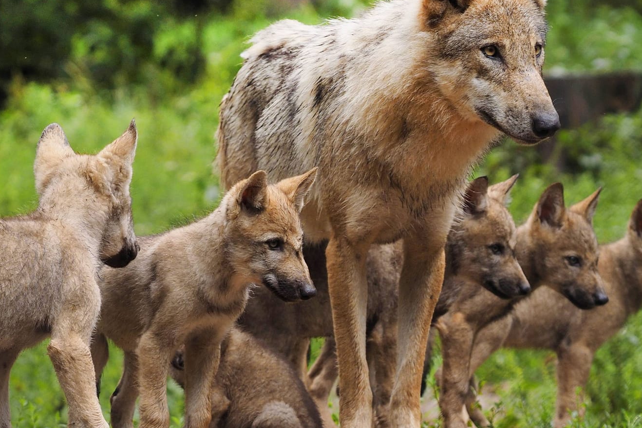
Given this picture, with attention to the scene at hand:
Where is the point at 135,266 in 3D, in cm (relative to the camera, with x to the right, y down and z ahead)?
(-101, 28, 1081)

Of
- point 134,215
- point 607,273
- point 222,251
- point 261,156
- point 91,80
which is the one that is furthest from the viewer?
point 91,80

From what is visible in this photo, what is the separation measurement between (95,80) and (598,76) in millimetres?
10899

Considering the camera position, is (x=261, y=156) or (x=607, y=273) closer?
(x=261, y=156)

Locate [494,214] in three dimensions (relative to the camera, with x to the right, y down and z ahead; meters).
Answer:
(1.17, 0.00, 13.39)

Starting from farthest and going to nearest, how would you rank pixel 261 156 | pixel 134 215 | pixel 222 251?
1. pixel 134 215
2. pixel 261 156
3. pixel 222 251

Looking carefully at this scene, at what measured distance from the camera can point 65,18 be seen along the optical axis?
35.5 metres

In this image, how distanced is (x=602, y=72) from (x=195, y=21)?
1057cm

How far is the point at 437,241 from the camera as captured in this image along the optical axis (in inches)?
454

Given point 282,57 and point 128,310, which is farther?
point 282,57

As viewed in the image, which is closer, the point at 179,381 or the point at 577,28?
the point at 179,381

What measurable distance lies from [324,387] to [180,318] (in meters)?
4.01

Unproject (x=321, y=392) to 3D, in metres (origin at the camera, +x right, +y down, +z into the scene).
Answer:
(0.00, 1.26, 13.97)

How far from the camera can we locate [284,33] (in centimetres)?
1405

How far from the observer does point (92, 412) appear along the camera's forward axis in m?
8.67

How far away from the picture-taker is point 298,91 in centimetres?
1250

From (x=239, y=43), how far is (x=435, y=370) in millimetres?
18291

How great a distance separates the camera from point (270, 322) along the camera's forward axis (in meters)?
12.7

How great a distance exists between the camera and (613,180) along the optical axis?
80.5 feet

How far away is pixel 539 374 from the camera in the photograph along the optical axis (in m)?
19.5

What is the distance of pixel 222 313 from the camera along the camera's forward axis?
10.4 metres

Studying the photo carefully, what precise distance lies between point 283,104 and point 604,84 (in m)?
15.2

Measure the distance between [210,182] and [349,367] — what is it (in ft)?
43.8
